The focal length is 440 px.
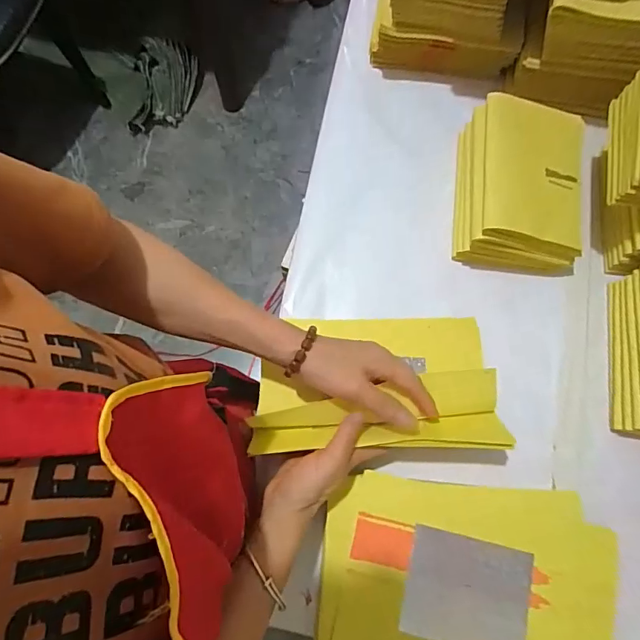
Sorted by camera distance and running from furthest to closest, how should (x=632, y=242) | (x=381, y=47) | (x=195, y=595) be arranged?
(x=381, y=47)
(x=632, y=242)
(x=195, y=595)

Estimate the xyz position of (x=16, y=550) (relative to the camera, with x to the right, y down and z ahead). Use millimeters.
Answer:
(-110, 83, 159)

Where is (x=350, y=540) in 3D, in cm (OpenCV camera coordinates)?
(2.7, 19.4, 38.6)

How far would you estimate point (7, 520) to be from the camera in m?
0.16

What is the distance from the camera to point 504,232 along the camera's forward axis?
1.399 ft

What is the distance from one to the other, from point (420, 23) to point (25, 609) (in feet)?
1.92

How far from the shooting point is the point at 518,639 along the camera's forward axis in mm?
364

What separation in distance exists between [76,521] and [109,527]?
0.053 feet

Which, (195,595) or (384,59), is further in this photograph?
(384,59)

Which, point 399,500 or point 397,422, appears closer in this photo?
point 397,422

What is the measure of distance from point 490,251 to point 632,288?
146mm

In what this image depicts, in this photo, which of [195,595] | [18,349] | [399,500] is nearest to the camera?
[18,349]

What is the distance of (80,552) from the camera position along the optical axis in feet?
0.58

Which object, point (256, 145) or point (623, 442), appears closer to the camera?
point (623, 442)

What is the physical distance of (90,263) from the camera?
0.945 ft

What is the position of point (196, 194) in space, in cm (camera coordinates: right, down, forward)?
(-44.4, -44.9, 157.6)

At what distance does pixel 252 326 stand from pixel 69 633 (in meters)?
0.22

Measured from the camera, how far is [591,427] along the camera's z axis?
0.45 metres

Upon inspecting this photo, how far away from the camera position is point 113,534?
19.2cm

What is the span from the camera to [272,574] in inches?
12.61

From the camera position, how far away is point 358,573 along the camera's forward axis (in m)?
0.38

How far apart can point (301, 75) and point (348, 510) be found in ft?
5.63

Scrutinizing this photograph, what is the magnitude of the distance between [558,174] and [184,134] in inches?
58.23
